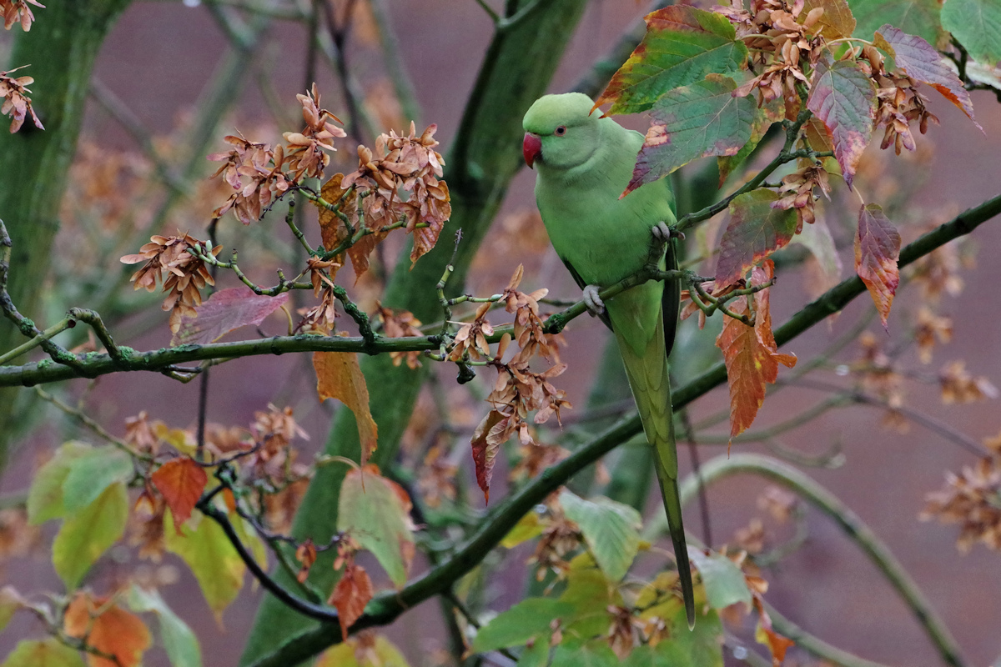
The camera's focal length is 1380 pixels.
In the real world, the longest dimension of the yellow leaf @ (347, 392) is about 6.9 cm.
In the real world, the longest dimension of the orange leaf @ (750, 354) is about 10.4 cm.
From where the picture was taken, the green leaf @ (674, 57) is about 79.1 cm away.
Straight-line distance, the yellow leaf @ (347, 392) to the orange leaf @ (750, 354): 25.2 cm.
